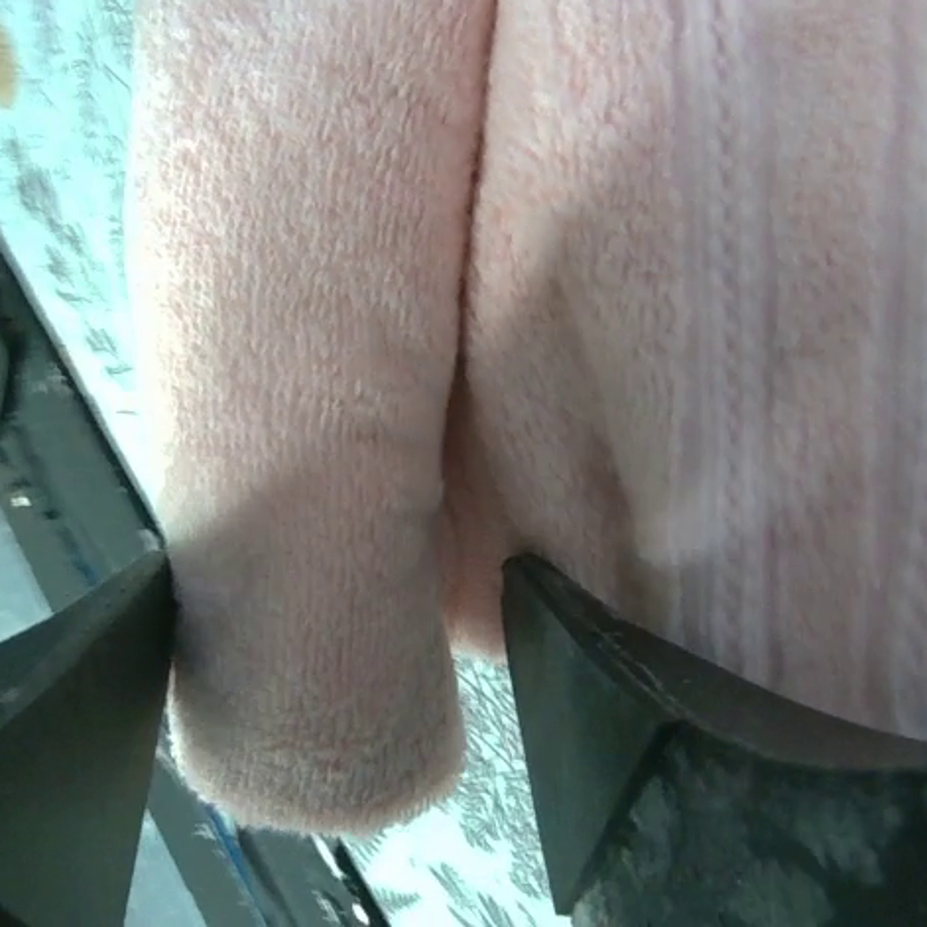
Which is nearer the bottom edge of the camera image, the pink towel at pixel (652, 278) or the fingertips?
The fingertips are closer to the bottom edge than the pink towel at pixel (652, 278).
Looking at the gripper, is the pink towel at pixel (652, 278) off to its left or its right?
Easy: right.
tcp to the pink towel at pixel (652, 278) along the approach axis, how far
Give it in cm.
About 0.9 centimetres.
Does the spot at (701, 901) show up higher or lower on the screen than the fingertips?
In the photo, the spot at (701, 901) appears lower than the fingertips.
